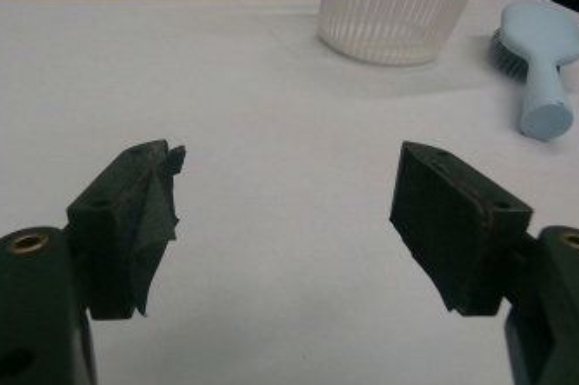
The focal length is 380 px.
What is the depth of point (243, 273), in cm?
16.4
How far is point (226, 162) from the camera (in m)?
0.216
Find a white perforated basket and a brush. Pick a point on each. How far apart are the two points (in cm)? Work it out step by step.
White perforated basket: at (385, 23), depth ~ 31.0 cm
Brush: at (536, 40), depth ~ 34.2 cm
Gap across the image ~ 14.9 cm
Depth gap = 34.2 - 31.0 = 3.2 cm
Straight-line distance = sqrt(gap across the image**2 + depth gap**2) = sqrt(14.9**2 + 3.2**2) = 15.2 cm
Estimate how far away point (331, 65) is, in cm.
33.0
